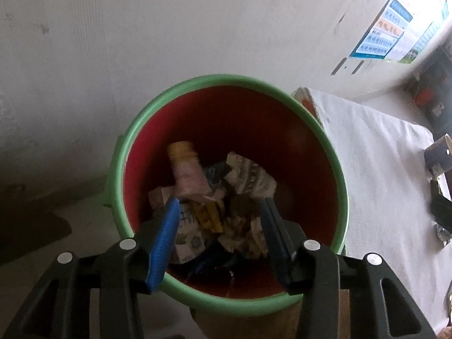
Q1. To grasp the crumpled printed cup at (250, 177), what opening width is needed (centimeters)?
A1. Around 4.9 cm across.

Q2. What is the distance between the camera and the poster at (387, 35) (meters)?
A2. It's about 0.568 m away.

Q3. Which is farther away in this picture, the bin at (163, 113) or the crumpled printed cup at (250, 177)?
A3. The crumpled printed cup, it's more distant.

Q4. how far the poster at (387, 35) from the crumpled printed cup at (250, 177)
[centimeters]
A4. That's roughly 81.3 cm.

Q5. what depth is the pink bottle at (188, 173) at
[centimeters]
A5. About 27.4 cm from the camera.

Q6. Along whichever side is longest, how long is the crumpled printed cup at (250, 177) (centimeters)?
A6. 7.0 cm end to end.

